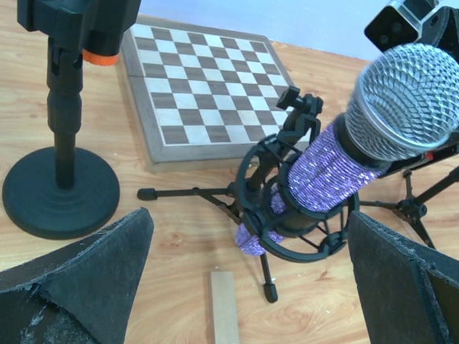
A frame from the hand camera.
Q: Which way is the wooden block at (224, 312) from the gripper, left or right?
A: left
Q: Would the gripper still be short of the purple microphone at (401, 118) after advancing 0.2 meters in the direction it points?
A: no
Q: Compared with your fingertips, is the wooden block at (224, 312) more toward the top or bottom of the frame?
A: bottom
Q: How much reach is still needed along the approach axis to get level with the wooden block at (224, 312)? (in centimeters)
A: 3.4 centimeters
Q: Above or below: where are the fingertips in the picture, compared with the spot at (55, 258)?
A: above
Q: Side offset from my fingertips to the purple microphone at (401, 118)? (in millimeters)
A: 91 millimeters right
